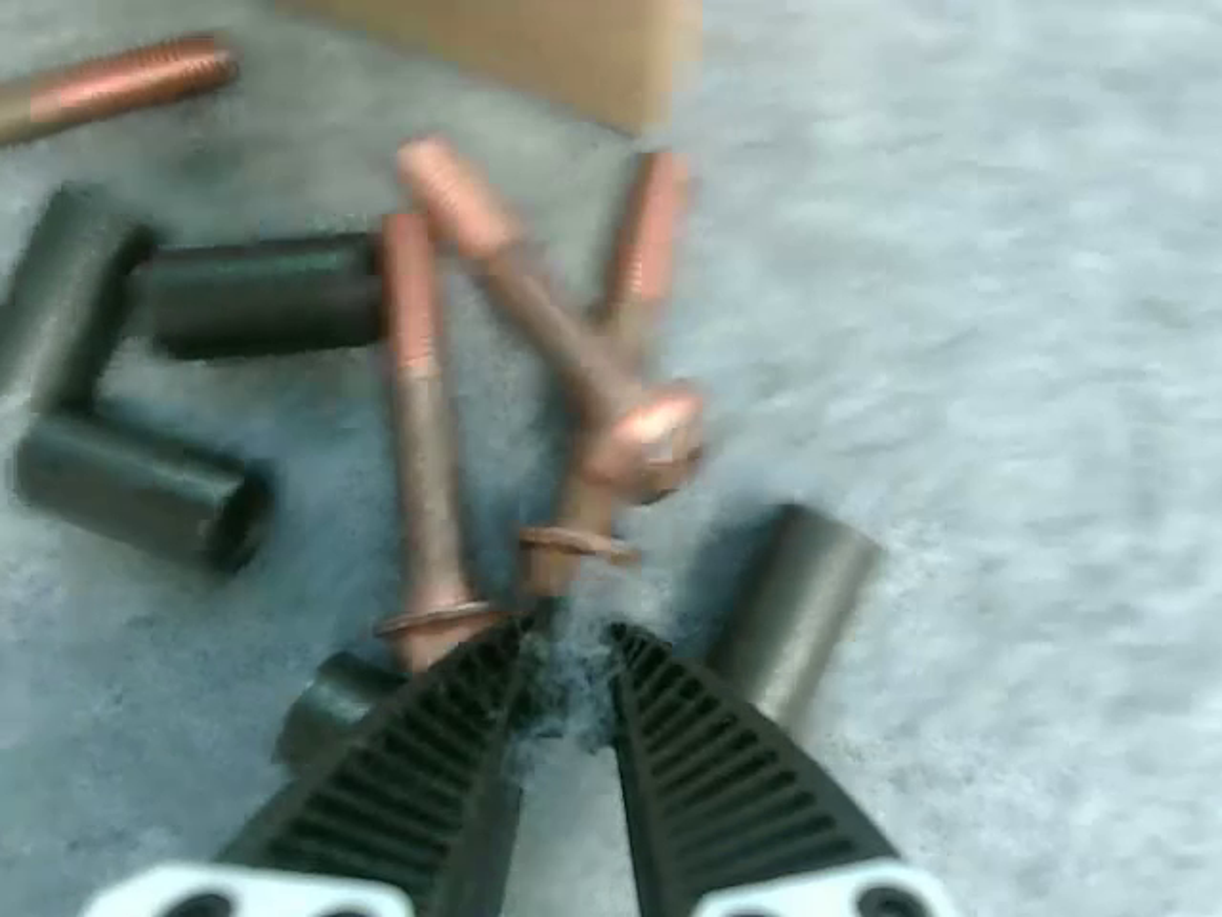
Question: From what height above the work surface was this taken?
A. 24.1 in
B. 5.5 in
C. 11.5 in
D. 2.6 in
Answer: B.

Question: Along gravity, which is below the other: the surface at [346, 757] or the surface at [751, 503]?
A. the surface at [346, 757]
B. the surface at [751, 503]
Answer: B.

